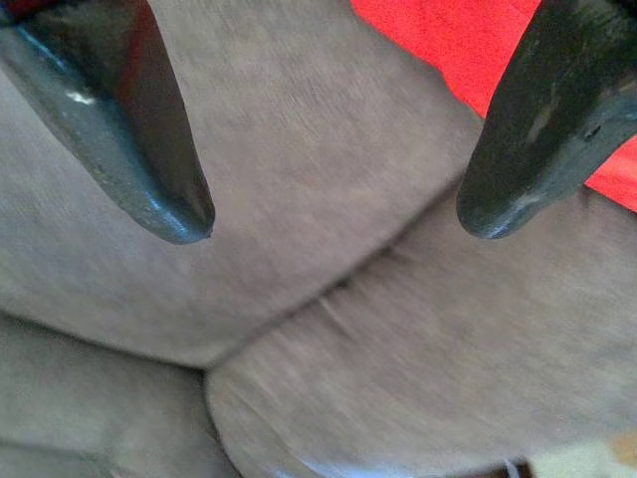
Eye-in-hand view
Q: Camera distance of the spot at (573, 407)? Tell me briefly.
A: It's 312mm away.
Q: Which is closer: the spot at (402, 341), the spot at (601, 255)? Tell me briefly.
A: It's the spot at (601, 255).
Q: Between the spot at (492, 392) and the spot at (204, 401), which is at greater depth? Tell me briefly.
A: The spot at (204, 401) is the farther one.
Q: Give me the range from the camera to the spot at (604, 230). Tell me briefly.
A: Its depth is about 265mm.
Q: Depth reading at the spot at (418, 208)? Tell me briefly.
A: I'd say 346mm.
